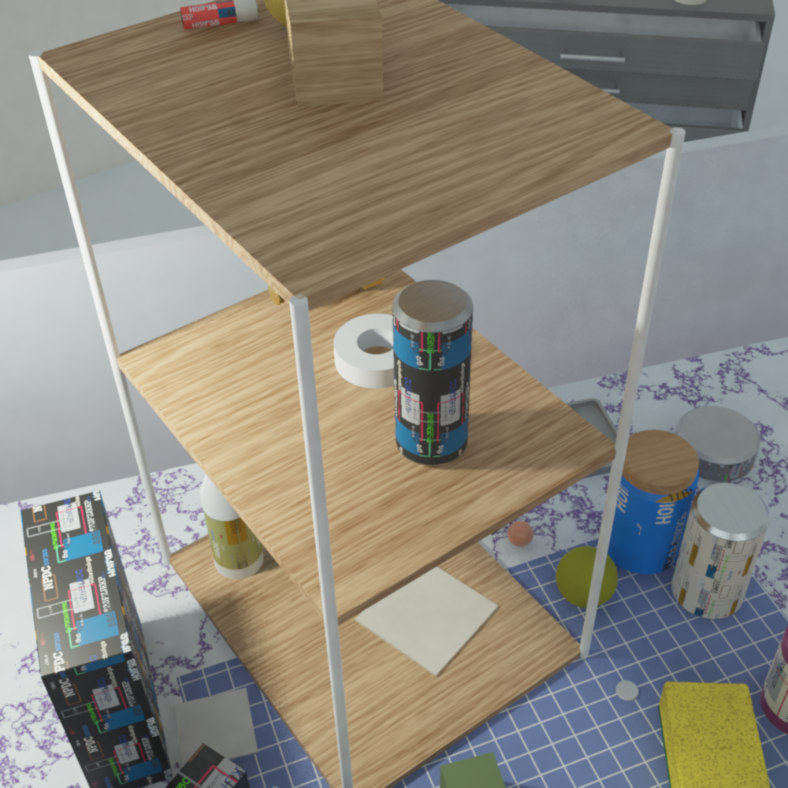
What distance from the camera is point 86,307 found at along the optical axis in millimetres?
1152

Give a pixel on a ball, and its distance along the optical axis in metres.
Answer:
(520, 533), 1.051 metres

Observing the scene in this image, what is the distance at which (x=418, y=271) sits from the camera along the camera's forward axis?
4.081 ft

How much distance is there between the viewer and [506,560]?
3.465 feet

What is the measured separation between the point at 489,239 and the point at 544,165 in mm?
653

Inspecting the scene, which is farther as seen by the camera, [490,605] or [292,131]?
[490,605]

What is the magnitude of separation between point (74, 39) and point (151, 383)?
7.172 ft

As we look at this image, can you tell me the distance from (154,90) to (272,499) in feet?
0.935

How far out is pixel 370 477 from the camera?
777mm

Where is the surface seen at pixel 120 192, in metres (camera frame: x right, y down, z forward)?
(-0.738, -0.544, 2.933)

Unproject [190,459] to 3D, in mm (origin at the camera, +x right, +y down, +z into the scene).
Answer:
(-252, 81, 1343)

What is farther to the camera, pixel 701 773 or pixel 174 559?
pixel 174 559

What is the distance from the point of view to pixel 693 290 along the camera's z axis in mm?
1389

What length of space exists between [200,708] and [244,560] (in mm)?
142

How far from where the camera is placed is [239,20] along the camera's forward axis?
72.2cm

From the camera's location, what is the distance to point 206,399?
839mm

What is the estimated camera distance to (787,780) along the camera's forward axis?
34.93 inches

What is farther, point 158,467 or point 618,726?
point 158,467
